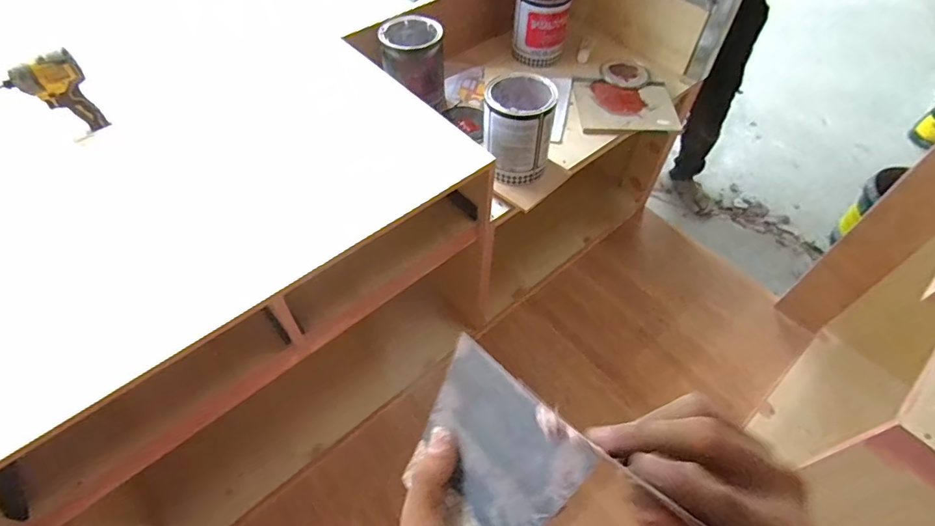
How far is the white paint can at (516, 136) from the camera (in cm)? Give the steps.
Edges: (526, 72), (506, 184)
Real size ≈ 27.0 cm
Size in pixels = sqrt((526 - 506)^2 + (184 - 72)^2) = 114 px
Focal length ≈ 490 px
Distance = focal length * real size / size in pixels = 490 * 27.0 / 114 = 116.1 cm
